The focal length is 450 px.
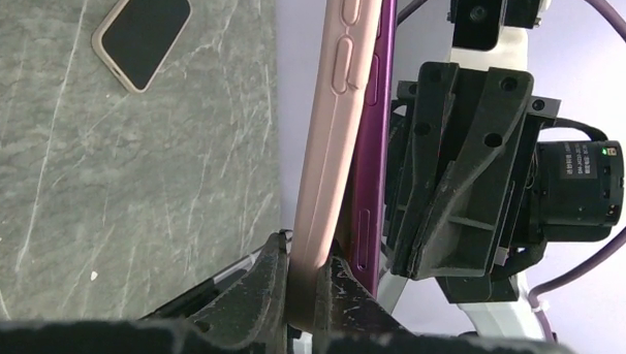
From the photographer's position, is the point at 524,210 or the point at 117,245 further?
the point at 117,245

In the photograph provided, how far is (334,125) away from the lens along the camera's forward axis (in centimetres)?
10.5

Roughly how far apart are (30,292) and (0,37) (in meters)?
0.213

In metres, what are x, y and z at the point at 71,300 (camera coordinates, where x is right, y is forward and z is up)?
(-0.231, 0.428, -0.119)

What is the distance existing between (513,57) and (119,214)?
1.347 feet

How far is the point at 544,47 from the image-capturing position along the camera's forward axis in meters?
0.679

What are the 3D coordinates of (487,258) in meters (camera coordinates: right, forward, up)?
(0.083, 0.208, -0.039)

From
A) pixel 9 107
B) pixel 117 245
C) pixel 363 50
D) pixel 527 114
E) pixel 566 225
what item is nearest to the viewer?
pixel 363 50

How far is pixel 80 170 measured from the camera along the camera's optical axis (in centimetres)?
43.3

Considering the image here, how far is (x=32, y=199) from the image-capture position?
389mm

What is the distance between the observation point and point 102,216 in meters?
0.459

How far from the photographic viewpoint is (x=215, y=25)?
628 mm

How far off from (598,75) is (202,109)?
58.8 cm

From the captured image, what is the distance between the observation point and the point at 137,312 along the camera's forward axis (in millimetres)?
511

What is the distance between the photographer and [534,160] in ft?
0.903

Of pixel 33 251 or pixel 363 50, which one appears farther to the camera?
pixel 33 251

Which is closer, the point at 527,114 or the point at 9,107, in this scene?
the point at 527,114

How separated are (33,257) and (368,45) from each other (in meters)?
0.402

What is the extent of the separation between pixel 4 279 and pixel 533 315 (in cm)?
45.1

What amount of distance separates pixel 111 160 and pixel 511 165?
1.307 feet

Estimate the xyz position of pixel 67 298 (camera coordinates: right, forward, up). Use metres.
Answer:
(-0.233, 0.425, -0.116)

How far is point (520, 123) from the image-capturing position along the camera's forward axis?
0.210 meters

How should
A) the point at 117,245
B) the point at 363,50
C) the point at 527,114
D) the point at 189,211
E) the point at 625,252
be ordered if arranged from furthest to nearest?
the point at 625,252, the point at 189,211, the point at 117,245, the point at 527,114, the point at 363,50
